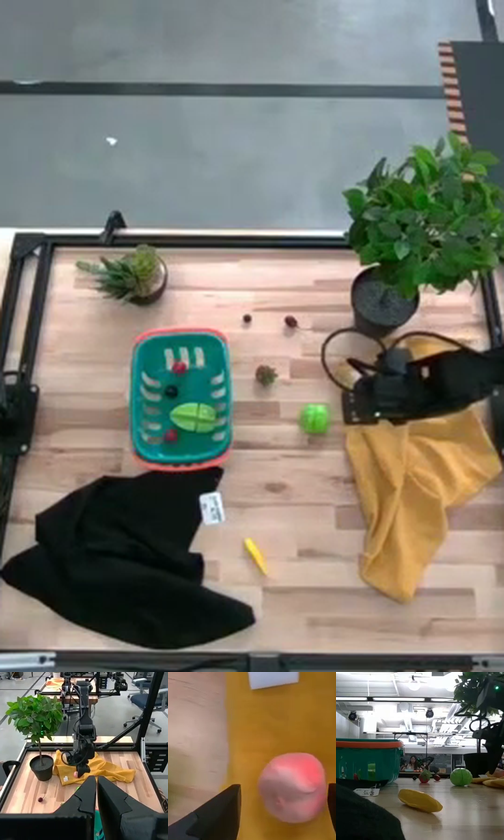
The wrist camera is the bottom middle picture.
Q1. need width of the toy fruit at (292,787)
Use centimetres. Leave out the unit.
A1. 3.1

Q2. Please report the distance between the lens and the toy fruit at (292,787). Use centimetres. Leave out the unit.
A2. 9.0

